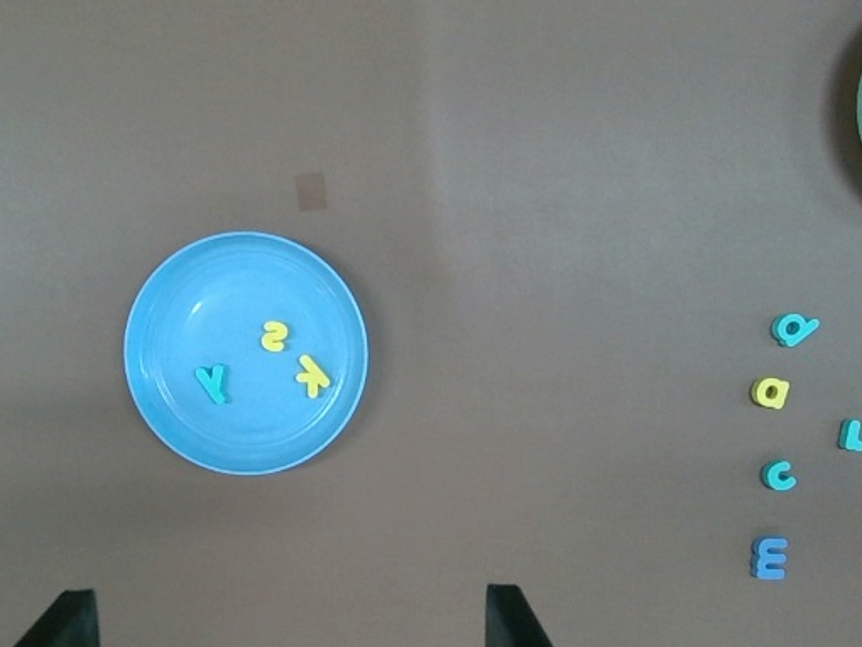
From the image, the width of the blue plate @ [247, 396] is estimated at 0.197 m.
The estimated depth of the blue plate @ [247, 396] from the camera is 0.552 m.
